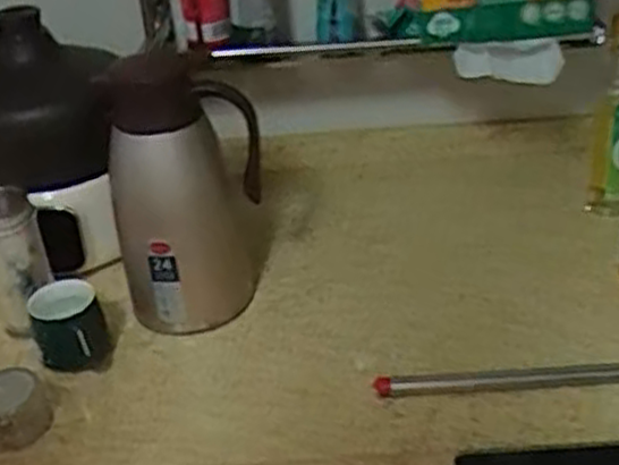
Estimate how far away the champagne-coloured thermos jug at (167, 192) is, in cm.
92.8
